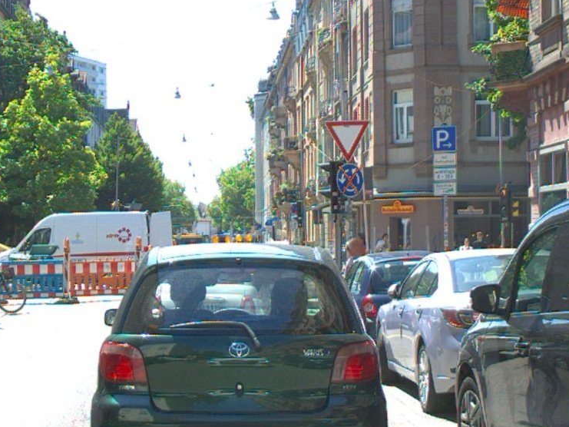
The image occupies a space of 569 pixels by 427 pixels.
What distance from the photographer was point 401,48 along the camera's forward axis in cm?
4916

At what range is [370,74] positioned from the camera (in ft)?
163

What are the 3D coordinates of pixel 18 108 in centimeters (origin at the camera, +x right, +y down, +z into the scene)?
(-1134, -424, 5243)

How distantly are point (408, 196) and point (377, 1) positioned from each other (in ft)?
26.0

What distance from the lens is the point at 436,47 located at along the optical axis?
48176mm

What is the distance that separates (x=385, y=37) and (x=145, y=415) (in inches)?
1727

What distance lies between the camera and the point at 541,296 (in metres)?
7.46

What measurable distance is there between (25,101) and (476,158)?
74.8 feet

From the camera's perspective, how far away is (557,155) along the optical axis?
83.0 feet

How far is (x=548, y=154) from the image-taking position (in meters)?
24.3

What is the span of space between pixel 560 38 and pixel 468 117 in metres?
24.9

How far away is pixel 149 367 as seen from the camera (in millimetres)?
6580

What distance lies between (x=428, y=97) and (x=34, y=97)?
17.6 metres

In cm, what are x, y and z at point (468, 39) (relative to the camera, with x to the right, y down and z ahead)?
(707, -640, 4837)

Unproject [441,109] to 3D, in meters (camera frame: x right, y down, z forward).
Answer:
(6.05, -3.80, 48.07)

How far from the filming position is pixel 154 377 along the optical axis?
6.58 m

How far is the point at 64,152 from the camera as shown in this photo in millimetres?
62572
